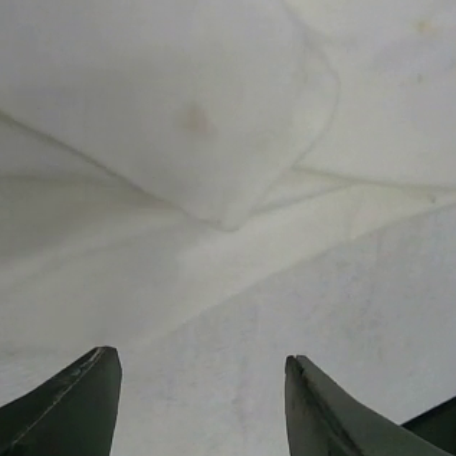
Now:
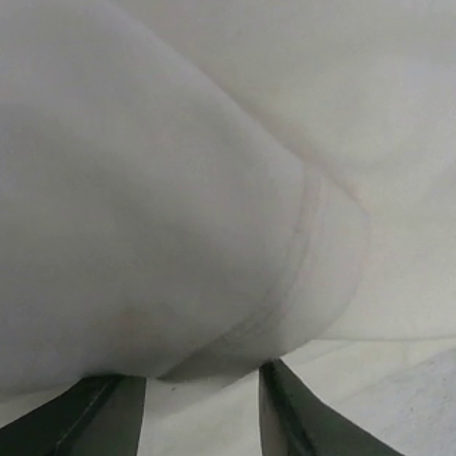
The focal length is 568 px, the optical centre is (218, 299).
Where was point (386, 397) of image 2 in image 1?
[330, 280]
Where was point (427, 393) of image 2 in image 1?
[359, 282]
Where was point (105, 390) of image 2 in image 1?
on the gripper
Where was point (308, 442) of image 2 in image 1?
on the gripper
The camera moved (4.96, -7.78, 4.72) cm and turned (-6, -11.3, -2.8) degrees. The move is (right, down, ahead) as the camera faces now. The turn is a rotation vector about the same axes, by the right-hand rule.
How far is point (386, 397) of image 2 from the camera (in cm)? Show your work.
Same point in image 1: (330, 280)
Lens distortion: small
Corrected for the turn = (330, 280) rotated by (6, 11.3, 2.8) degrees = (457, 226)
Shift in y = 226 - 397 = -171 px
Pixels from centre = 226 - 299 = -73 px
Depth = (focal length * move down - pixels from centre * move ahead) / shift = (568 * (-7.78) - (-73) * 4.72) / (-171) = (-4419.04 - (-344.56)) / (-171) = -4074.48 / (-171) = 23.8 cm
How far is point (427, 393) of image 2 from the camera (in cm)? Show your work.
Same point in image 1: (359, 282)
Lens distortion: small
Corrected for the turn = (359, 282) rotated by (6, 11.3, 2.8) degrees = (490, 229)
Shift in y = 229 - 393 = -164 px
Pixels from centre = 229 - 299 = -70 px
Depth = (focal length * move down - pixels from centre * move ahead) / shift = (568 * (-7.78) - (-70) * 4.72) / (-164) = (-4419.04 - (-330.4)) / (-164) = -4088.64 / (-164) = 24.9 cm
